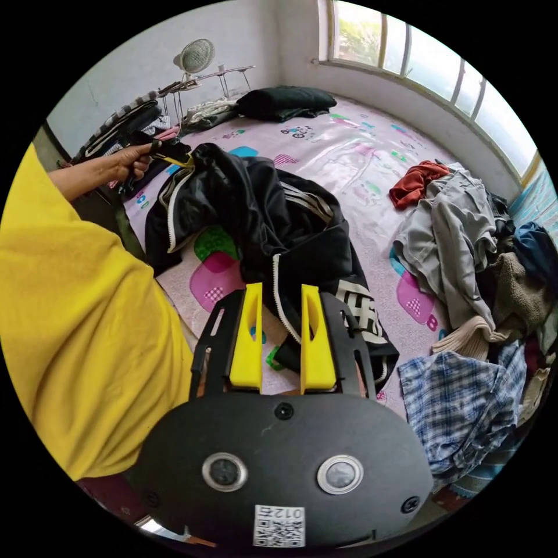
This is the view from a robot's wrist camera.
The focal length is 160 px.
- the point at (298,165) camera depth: 47.7 centimeters
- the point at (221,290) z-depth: 33.9 centimeters
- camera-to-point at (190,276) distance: 35.3 centimeters
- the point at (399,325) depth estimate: 31.2 centimeters
